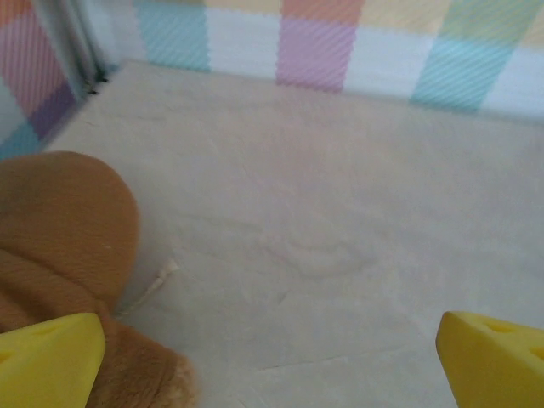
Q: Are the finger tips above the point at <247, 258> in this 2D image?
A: no
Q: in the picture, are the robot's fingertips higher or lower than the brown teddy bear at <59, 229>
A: lower
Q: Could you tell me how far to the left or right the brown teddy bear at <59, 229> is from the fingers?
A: 4.1 inches to the left
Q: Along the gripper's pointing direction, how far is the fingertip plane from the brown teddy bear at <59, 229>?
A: 3.0 inches
